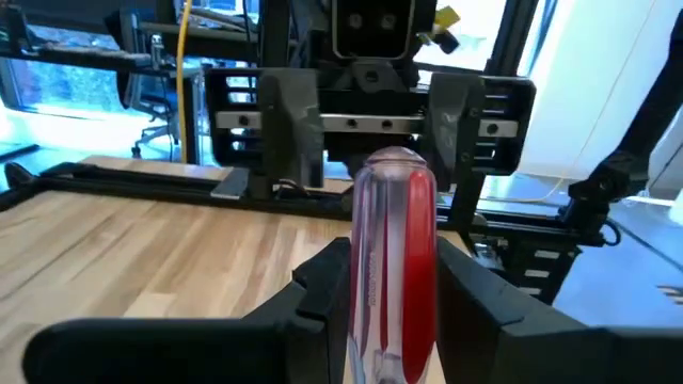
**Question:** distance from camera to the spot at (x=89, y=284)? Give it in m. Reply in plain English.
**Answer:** I'd say 0.400 m.

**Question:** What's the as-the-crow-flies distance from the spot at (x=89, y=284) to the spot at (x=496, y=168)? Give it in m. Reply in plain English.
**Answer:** Just about 0.452 m.

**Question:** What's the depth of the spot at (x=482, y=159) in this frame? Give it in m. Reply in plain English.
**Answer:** Approximately 0.216 m.

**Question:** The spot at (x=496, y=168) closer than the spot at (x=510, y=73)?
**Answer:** yes

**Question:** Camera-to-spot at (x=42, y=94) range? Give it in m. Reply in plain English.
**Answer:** 3.351 m or so.

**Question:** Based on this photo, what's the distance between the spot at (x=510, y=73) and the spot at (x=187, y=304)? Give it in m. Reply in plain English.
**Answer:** That's roughly 0.545 m.

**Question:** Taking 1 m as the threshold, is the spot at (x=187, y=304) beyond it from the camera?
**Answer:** no

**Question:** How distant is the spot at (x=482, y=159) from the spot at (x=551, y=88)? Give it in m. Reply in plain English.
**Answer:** That's roughly 3.286 m.

